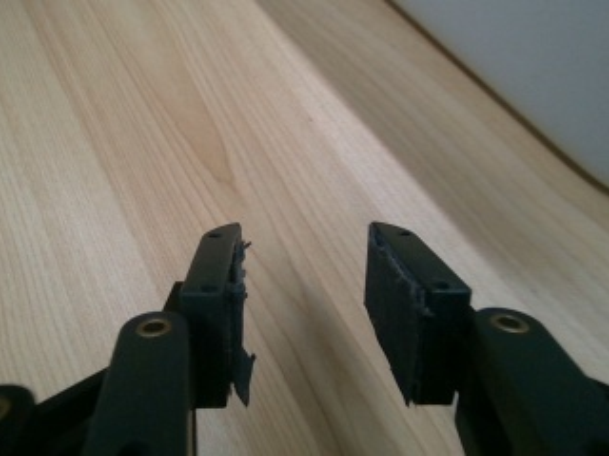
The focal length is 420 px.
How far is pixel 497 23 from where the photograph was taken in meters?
0.138

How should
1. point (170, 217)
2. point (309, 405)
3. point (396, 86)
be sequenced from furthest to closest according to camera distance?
point (396, 86)
point (170, 217)
point (309, 405)

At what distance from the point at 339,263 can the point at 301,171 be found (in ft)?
0.119

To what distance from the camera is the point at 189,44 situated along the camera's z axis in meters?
0.175

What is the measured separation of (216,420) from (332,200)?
0.079 metres

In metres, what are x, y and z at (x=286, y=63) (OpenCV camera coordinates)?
(-0.008, -0.067, 0.169)

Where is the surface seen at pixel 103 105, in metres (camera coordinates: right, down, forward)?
(-0.082, -0.050, 0.162)

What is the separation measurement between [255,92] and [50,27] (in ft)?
0.353

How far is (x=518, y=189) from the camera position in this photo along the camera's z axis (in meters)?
0.145

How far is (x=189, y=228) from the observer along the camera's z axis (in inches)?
5.52

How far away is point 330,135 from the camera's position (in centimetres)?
15.5

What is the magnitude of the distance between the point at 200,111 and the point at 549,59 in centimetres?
11.8

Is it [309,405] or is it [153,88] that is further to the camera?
[153,88]

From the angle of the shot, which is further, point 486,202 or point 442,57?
point 442,57

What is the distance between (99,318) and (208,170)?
6.3 cm

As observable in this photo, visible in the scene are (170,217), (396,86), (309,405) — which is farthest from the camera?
(396,86)

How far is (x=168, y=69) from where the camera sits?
169 mm

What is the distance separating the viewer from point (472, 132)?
15.4 cm

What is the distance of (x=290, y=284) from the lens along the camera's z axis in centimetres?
13.2

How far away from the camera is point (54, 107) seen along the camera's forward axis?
163mm

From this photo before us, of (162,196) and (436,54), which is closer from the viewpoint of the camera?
(162,196)

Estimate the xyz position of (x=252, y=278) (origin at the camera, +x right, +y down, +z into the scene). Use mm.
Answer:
(-17, 16, 133)

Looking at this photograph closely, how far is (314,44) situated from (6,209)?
0.450 feet
